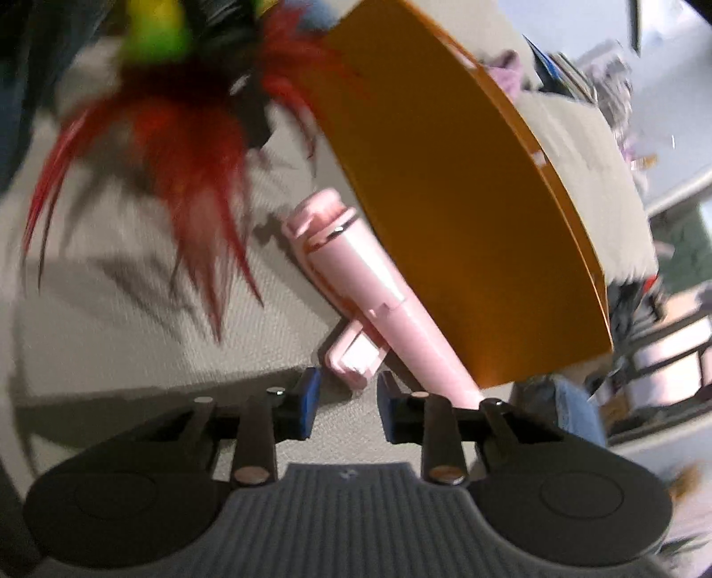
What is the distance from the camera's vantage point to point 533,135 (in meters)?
0.304

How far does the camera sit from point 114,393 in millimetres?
100

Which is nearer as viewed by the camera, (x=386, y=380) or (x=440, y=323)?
(x=386, y=380)

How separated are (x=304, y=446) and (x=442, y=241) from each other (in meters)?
0.142

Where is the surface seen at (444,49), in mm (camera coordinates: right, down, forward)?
(57, -154, 156)

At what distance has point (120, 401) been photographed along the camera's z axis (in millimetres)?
100

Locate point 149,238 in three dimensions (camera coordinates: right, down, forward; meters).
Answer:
(-0.092, -0.027, 0.129)

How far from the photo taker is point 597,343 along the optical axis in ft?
0.480

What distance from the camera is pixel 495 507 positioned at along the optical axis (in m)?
0.043

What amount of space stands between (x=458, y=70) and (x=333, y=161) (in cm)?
11.0

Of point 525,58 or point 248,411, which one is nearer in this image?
point 248,411

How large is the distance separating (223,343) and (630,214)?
2.442 feet

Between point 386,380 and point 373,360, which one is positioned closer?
point 386,380

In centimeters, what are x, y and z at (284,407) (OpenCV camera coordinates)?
(-2.1, 3.3, 9.5)

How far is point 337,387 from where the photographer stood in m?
0.163

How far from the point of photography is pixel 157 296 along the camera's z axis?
12.4cm

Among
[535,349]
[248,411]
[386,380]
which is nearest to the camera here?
[248,411]

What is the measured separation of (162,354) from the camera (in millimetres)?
118

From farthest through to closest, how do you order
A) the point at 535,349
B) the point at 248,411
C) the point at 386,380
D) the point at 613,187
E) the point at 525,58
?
the point at 525,58, the point at 613,187, the point at 535,349, the point at 386,380, the point at 248,411

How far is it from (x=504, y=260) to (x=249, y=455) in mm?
166

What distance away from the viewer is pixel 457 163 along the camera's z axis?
17.8cm

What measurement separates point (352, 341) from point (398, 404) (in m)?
0.072

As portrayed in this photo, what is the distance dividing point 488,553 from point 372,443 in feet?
0.441
